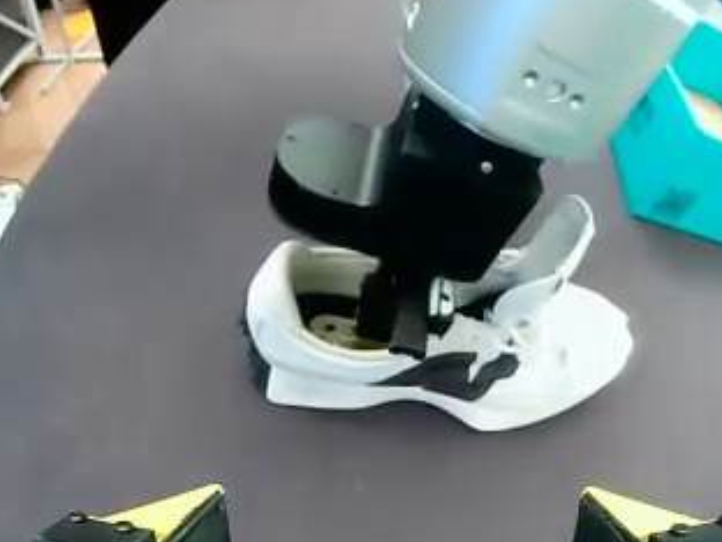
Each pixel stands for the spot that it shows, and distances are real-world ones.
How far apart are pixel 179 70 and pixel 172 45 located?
0.228 feet

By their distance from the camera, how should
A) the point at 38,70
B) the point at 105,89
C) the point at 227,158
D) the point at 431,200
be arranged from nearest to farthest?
the point at 431,200 < the point at 227,158 < the point at 105,89 < the point at 38,70

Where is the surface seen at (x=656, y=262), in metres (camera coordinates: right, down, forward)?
(0.309, -0.015, 0.448)

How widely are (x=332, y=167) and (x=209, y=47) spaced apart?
0.464 meters

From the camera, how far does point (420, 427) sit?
339 millimetres

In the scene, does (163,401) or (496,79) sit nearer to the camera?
(496,79)

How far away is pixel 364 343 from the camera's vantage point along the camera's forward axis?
12.63 inches

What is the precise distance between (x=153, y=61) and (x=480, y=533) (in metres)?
0.624

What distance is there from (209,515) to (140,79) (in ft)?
1.862

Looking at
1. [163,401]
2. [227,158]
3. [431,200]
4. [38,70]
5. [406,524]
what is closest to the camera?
[431,200]

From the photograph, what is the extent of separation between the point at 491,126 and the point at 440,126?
0.109 ft

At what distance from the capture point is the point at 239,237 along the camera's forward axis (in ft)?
1.353

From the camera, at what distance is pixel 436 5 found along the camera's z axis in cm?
14.9

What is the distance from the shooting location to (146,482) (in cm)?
29.8

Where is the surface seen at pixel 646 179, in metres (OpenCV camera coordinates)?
(0.301, -0.105, 0.450)

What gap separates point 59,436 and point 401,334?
0.279 meters

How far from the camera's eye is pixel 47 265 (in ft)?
1.249

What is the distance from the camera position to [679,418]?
35.7 cm

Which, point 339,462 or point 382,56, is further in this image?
point 382,56

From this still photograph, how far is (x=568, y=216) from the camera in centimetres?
25.9

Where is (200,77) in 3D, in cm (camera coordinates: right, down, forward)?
(-19.3, -23.2, 52.8)

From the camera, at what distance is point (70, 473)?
292 mm

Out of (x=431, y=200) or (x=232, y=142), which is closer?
(x=431, y=200)
